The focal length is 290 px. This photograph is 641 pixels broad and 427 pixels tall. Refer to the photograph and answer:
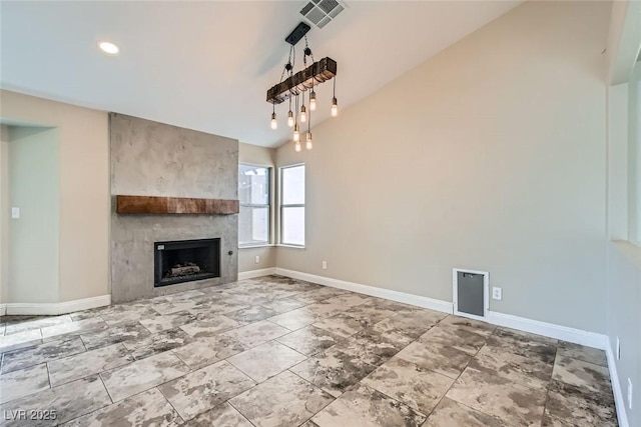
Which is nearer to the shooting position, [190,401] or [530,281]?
[190,401]

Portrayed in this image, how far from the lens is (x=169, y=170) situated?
4371mm

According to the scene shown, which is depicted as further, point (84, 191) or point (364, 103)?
point (364, 103)

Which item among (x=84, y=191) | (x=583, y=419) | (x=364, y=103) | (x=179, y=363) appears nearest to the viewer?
(x=583, y=419)

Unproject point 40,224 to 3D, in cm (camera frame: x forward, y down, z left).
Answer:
(348, 13, 340)

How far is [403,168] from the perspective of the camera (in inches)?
156

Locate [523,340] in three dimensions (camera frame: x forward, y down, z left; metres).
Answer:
(2.79, 1.24, -1.97)

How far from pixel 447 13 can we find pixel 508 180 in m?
1.88

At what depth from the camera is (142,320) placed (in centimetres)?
330

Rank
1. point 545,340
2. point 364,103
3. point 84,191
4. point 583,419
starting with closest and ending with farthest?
point 583,419
point 545,340
point 84,191
point 364,103

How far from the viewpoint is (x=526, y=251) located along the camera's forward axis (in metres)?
3.02

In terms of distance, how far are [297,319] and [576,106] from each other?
3.58 meters

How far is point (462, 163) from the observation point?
3.44 m

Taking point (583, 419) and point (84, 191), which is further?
point (84, 191)

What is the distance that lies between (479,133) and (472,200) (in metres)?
0.77

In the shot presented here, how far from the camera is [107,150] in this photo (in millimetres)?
3812

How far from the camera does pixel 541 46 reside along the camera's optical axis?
2908 mm

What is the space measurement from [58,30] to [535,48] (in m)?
4.48

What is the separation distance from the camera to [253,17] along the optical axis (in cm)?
269

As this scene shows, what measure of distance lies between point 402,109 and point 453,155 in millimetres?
987

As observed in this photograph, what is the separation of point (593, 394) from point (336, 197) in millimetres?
3580

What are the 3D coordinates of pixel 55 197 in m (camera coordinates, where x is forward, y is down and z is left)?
(3.46, -0.19, 3.20)

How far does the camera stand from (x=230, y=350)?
2.58 m
